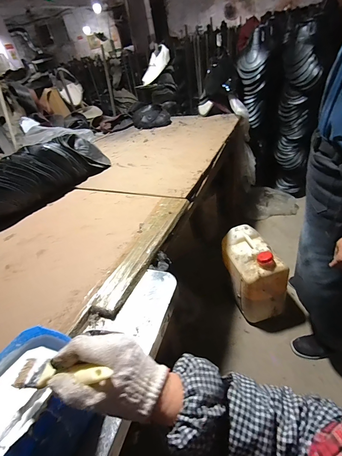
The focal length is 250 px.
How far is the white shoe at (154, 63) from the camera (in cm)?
165.8
